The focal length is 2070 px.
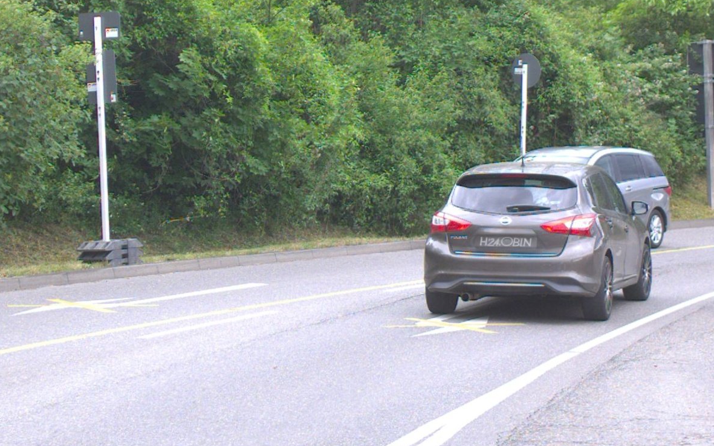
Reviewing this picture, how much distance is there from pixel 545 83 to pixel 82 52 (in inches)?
468

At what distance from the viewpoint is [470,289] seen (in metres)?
19.4

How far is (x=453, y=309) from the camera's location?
2016 cm

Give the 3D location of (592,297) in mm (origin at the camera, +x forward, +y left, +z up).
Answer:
(19249, -2175, -679)

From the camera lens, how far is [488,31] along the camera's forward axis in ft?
125

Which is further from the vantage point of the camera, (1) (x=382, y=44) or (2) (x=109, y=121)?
(1) (x=382, y=44)

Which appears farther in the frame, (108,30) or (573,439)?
(108,30)

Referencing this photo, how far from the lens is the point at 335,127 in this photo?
3153cm

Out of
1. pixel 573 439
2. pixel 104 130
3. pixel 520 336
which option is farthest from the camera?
pixel 104 130

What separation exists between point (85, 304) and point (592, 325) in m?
5.08

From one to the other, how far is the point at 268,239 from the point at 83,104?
6.89 meters

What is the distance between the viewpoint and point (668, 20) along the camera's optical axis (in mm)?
45803

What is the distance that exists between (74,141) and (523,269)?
7.95 m

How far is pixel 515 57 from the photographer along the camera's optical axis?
125ft

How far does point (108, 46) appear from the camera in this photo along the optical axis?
89.3 ft

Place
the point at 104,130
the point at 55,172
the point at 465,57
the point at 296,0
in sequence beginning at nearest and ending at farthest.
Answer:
the point at 55,172 < the point at 104,130 < the point at 296,0 < the point at 465,57

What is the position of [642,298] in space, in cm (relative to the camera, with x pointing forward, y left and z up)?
(2217, -303, -79)

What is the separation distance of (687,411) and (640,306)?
9.03 m

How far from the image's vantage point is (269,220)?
31.7m

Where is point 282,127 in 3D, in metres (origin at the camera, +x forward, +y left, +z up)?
(29.22, 1.05, 1.33)

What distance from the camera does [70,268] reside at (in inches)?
1016

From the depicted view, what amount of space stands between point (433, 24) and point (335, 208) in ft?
26.6

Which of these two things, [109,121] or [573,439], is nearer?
[573,439]
